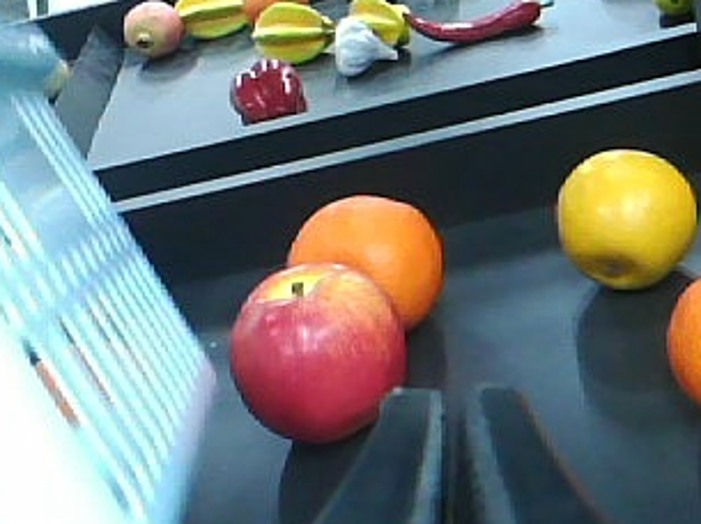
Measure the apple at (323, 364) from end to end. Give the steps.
True size ≈ 9.6 cm
Endpoints: (278, 273), (357, 431)
Size in the image = sqrt((357 - 278)^2 + (431 - 273)^2) = 177 px
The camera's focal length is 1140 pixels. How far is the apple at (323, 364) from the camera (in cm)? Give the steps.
Distance = focal length * true size / size in the image = 1140 * 9.6 / 177 = 61.8 cm
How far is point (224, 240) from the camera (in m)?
0.85
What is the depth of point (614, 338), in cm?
65.5
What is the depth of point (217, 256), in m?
0.86
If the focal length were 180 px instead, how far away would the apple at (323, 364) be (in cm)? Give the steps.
Distance = focal length * true size / size in the image = 180 * 9.6 / 177 = 9.8 cm
